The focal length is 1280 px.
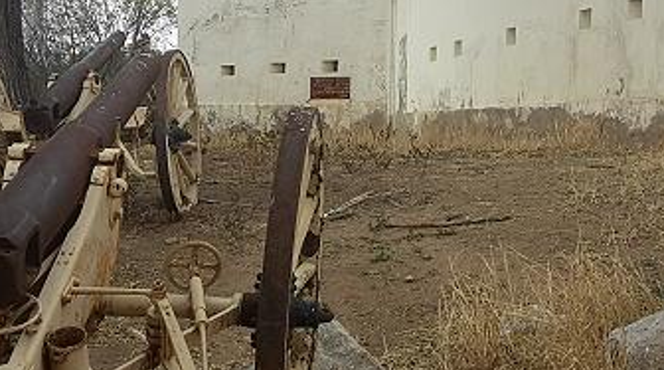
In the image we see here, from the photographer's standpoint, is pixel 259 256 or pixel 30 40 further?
pixel 30 40

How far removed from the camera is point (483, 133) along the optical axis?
13.5m

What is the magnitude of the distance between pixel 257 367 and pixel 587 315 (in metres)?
2.24

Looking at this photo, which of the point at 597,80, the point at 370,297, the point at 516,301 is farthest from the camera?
the point at 597,80

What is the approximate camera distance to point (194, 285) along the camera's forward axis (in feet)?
11.1

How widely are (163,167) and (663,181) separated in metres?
3.28

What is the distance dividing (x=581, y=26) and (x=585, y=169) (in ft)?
15.0

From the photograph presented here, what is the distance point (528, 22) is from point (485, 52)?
150cm

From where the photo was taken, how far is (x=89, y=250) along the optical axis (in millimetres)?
3542

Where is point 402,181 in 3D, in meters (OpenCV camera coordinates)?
(0.54, -0.03, 9.76)

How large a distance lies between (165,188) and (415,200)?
1.72 m

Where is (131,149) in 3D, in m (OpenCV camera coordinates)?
(-1.32, -0.24, 8.47)

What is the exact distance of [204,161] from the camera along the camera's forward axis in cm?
1238

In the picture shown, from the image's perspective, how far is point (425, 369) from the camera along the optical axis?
510cm

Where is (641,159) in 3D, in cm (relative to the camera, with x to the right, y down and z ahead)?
(222, -18, 909)

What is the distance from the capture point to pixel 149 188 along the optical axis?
9936 millimetres

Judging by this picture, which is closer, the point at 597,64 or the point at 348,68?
the point at 597,64

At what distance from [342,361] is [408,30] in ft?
52.6

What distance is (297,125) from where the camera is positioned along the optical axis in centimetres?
336

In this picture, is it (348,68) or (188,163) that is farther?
(348,68)

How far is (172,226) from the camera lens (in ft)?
29.1

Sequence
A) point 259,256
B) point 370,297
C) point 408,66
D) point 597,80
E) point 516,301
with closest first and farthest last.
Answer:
point 516,301 < point 370,297 < point 259,256 < point 597,80 < point 408,66

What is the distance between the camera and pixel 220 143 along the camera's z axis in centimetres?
1415
